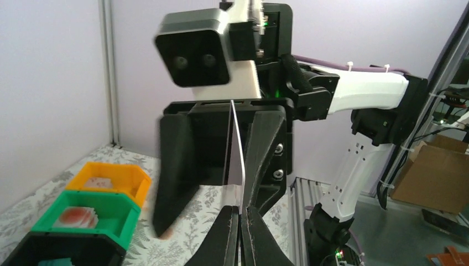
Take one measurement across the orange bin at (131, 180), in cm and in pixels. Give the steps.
Actual span ≈ 18.5 cm
Opposite edges: (79, 172), (148, 188)
Span in pixels = sqrt((148 - 79)^2 + (188 - 172)^2) = 71 px
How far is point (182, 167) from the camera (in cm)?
14.9
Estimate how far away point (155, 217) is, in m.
0.122
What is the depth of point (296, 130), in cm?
82.1
